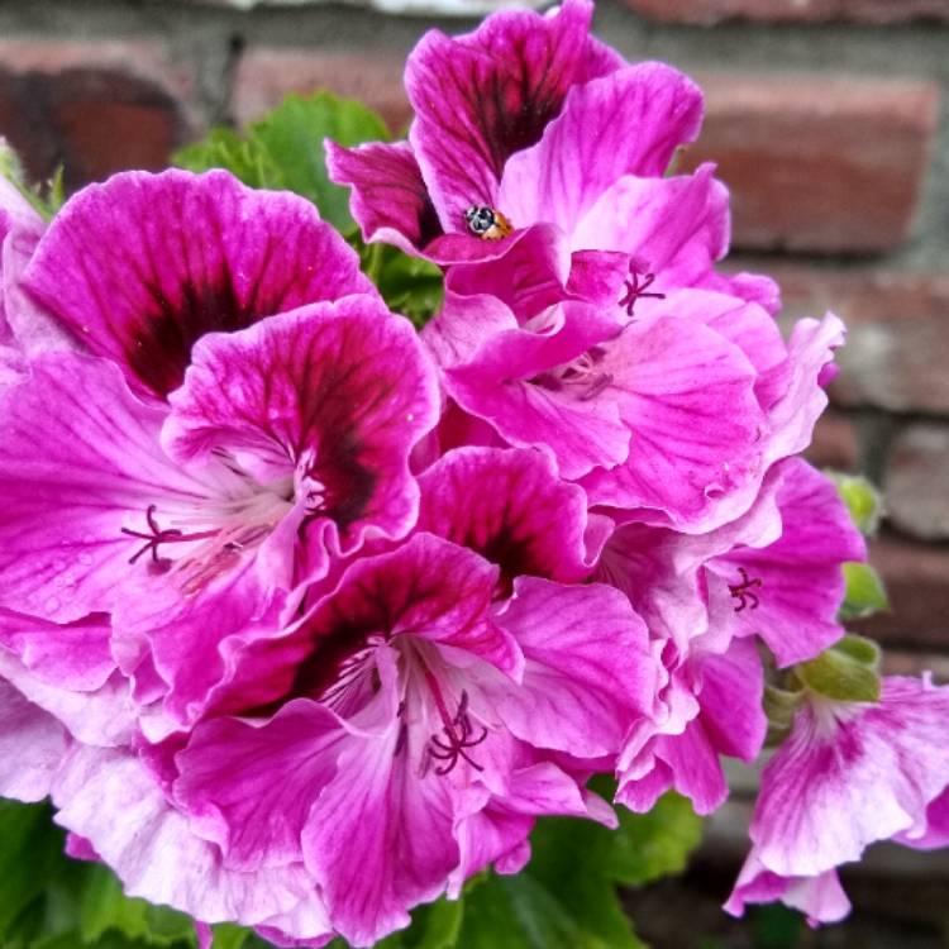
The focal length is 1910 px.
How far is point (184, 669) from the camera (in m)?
0.225
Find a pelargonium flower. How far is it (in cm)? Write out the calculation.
Pixel: (720, 620)
Endpoints: (637, 810), (806, 463)
Size in the image = √((806 - 637)² + (810 - 463)²) = 386 px
Actual size ≈ 5.2 cm
Depth = focal length × actual size / size in the image = 1910 × 5.2 / 386 = 25.7 cm
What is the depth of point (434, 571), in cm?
22.5
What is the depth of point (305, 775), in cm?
24.3
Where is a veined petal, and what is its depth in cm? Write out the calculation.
Pixel: (181, 266)
Endpoints: (27, 284), (348, 248)
Size in the image = √((348 - 27)² + (284 - 248)²) = 323 px
Actual size ≈ 3.9 cm
Depth = focal length × actual size / size in the image = 1910 × 3.9 / 323 = 23.1 cm
